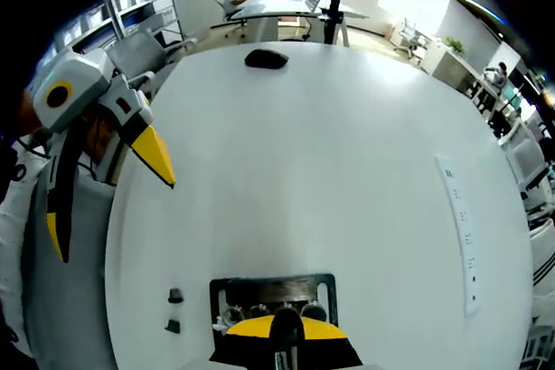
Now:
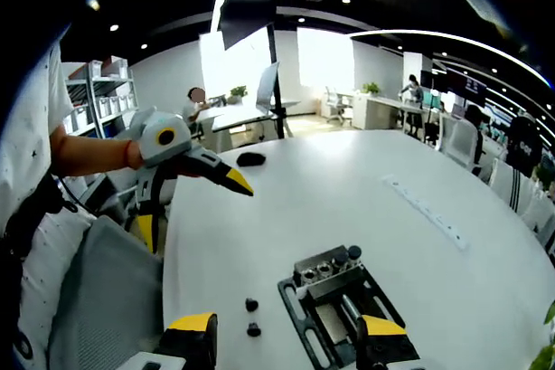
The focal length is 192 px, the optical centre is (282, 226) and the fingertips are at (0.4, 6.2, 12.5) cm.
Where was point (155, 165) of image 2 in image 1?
[65, 127]
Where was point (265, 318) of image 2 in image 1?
[187, 317]
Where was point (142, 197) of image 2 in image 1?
[50, 183]
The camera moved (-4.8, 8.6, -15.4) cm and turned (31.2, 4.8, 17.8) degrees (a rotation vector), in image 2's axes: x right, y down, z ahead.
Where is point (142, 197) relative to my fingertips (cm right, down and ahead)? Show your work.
In image 1: (50, 183)
Lens distortion: too large to triangulate
Depth ≈ 20.3 cm
Right of the camera ≈ -18.5 cm
Down from the camera ≈ -3.9 cm
Offset = (right, down, depth) − fingertips = (-18.5, -3.9, 20.3) − (0.4, 6.2, 12.5) = (-18.9, -10.1, 7.8) cm
If I closed now, would that point be between the fingertips? no
